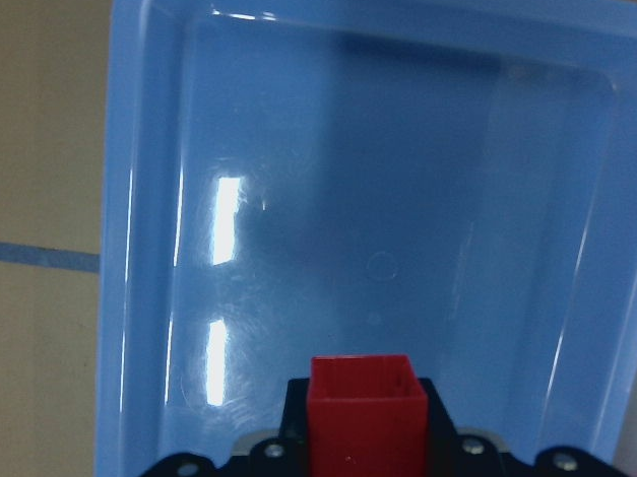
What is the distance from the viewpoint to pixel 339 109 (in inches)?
9.12

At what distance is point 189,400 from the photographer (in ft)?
0.840

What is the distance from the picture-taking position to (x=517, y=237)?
25.0 cm

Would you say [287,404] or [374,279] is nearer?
[287,404]

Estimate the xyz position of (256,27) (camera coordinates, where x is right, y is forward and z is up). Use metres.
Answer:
(-0.029, 0.221, 0.099)

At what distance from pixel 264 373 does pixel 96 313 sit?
9.3 centimetres

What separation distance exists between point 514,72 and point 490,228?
0.079 meters

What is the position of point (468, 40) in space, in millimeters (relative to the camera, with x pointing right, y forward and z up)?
(70, 219, 93)

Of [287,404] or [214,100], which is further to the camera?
[214,100]

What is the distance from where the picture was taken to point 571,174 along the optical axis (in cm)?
24.5

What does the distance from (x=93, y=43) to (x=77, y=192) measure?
0.231ft

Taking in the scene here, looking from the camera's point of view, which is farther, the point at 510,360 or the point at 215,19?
the point at 510,360

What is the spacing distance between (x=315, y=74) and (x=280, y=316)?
0.407ft

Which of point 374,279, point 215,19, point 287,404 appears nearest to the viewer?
point 287,404

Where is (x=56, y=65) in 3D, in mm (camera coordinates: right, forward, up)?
(-122, 219, 81)

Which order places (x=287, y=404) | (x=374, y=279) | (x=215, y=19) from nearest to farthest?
1. (x=287, y=404)
2. (x=215, y=19)
3. (x=374, y=279)

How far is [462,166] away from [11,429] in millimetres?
278

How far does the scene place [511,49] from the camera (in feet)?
0.730

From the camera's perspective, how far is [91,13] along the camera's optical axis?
0.216 metres

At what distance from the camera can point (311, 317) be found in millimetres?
252

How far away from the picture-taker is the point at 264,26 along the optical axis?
0.724ft

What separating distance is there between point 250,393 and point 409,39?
19.9 centimetres

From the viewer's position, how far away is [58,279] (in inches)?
9.44
